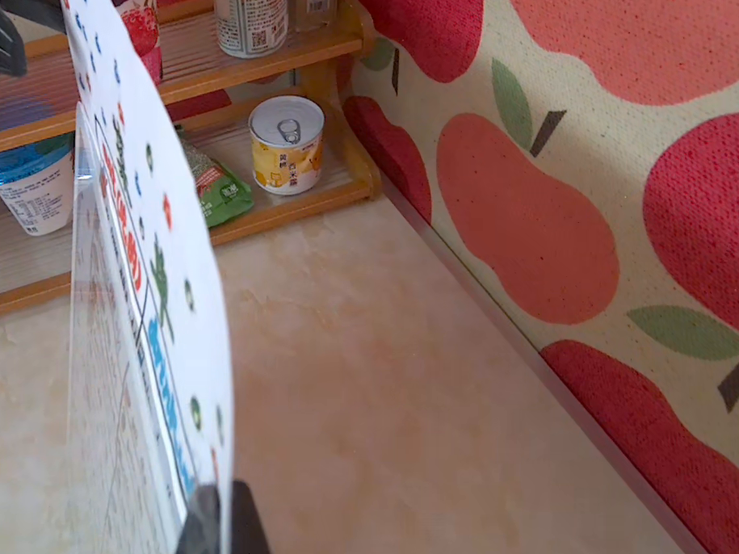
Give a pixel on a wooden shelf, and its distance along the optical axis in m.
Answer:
(189,83), 0.431 m

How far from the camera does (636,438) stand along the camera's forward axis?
475 mm

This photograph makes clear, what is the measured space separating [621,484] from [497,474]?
0.079 meters

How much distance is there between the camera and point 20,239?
496 mm

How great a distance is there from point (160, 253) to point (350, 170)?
47.6cm

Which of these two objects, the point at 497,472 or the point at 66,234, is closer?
the point at 497,472

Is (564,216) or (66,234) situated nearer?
(564,216)

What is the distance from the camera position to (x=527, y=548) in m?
0.419

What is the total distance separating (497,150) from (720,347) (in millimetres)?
185

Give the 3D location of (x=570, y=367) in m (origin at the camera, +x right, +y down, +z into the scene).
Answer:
(0.148, 0.062, 0.503)

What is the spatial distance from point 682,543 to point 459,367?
160 mm

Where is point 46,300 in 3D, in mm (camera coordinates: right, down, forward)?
(-306, 25, 465)

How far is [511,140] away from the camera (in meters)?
0.465

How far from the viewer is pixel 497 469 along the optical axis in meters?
0.446

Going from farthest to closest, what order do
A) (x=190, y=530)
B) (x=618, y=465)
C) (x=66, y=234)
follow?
(x=66, y=234)
(x=618, y=465)
(x=190, y=530)

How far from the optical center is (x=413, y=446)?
0.446 metres

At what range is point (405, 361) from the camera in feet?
1.585

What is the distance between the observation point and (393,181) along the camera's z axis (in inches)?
24.61
